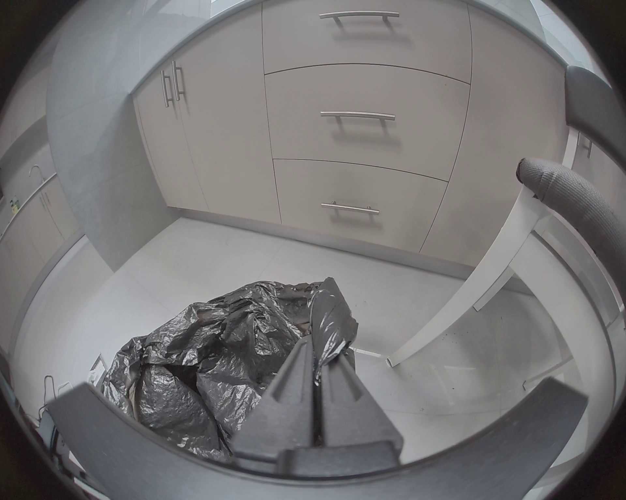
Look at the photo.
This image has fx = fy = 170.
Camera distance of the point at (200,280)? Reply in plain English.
Approximately 53.1 cm.
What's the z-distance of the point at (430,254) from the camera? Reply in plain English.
About 44.6 cm from the camera.
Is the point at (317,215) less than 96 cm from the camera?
yep
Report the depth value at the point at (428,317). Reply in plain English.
The point at (428,317) sits about 41.6 cm away.
